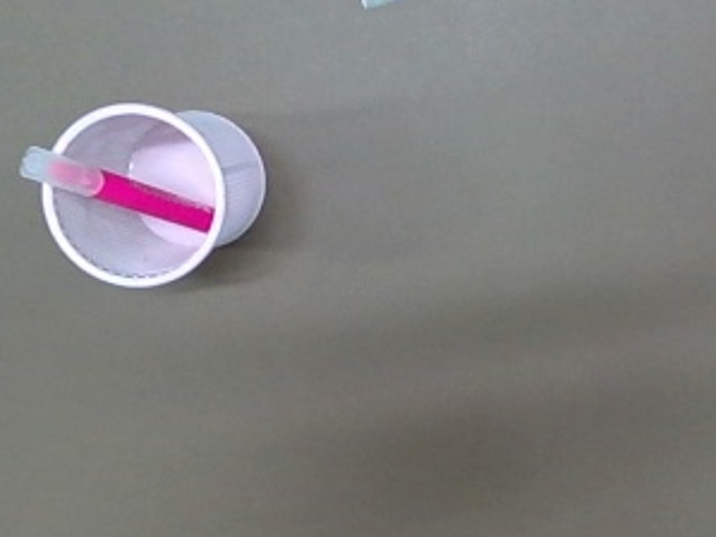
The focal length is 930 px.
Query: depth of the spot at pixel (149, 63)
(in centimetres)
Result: 55 cm
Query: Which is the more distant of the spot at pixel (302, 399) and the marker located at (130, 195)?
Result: The spot at pixel (302, 399)
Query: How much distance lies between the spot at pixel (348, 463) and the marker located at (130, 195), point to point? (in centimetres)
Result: 21 cm
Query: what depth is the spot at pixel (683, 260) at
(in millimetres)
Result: 533 mm
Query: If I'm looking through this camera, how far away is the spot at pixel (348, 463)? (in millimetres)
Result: 584 mm
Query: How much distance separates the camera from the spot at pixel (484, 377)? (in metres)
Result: 0.56 m
